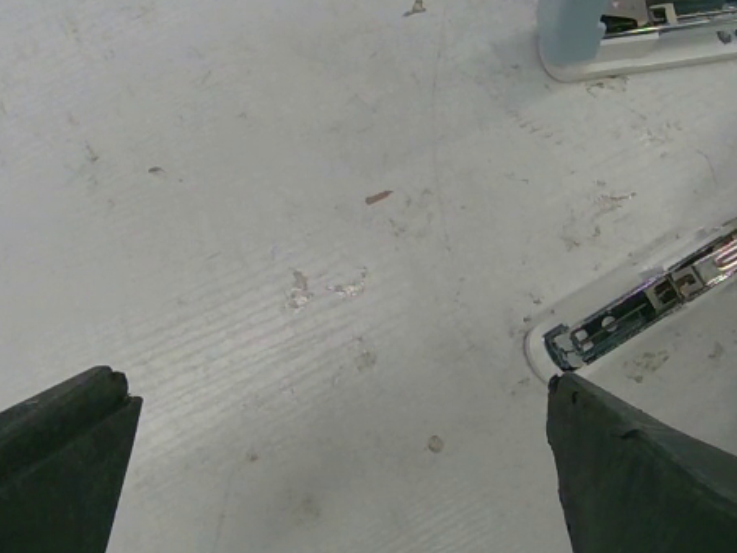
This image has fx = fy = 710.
hand lateral shift for the stapler at pixel (654, 30) ... 13.2cm right
the stapler at pixel (654, 30) offset from the jaw tips along pointing direction ... 20.6cm
